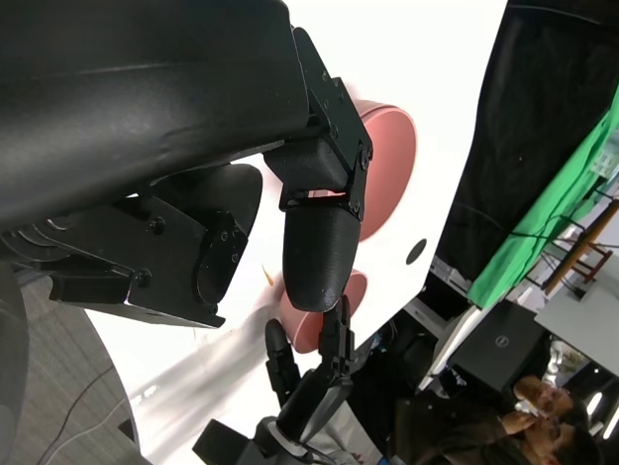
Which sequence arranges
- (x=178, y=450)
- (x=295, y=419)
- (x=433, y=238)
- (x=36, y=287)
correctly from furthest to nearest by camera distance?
(x=36, y=287) → (x=433, y=238) → (x=178, y=450) → (x=295, y=419)

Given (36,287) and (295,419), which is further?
(36,287)

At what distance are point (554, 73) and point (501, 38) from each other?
0.416ft

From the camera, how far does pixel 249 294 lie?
1.388ft

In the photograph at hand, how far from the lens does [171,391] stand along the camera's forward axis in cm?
42.4

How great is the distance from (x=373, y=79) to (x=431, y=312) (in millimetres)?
1308

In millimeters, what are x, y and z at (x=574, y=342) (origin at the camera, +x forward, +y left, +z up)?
(1310, -903, -375)

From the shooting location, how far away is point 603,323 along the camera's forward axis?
1.34 meters

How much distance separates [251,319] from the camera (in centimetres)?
45.5

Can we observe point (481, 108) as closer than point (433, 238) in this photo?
No

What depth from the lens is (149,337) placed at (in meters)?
0.35

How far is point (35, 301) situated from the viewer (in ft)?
3.20

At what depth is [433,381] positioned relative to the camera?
1663 millimetres

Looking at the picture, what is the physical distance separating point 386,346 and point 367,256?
55.18 inches

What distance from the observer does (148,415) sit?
0.42 metres

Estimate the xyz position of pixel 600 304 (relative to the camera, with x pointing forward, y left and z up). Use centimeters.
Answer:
(138.0, -104.6, -26.0)

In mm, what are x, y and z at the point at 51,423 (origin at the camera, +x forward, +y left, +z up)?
(1252, 821, -608)

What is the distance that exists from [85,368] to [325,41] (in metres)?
1.29

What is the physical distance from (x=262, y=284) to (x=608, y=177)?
94.2 cm

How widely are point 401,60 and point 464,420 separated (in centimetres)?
153.2

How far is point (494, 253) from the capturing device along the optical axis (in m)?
1.05

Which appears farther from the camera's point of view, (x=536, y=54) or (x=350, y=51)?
(x=536, y=54)

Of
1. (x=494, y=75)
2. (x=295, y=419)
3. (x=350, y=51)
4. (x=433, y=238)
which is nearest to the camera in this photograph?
(x=350, y=51)
